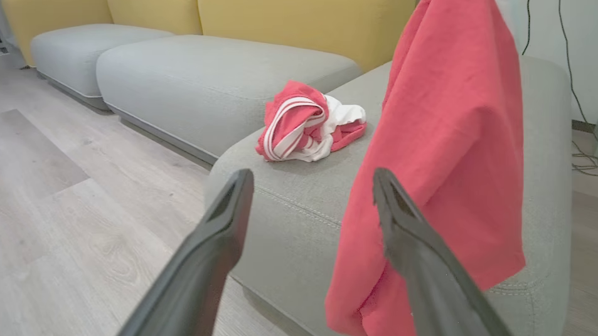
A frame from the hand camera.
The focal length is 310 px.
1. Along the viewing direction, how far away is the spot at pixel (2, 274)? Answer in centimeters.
roughly 81.5 centimeters
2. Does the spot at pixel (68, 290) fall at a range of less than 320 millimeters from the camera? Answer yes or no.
no
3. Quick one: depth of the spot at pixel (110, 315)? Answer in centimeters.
roughly 70.7 centimeters
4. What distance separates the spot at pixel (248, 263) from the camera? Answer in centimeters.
roughly 55.8 centimeters
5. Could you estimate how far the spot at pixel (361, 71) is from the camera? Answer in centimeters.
roughly 114.5 centimeters
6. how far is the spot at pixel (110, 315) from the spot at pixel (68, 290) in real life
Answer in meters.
roughly 0.153 meters
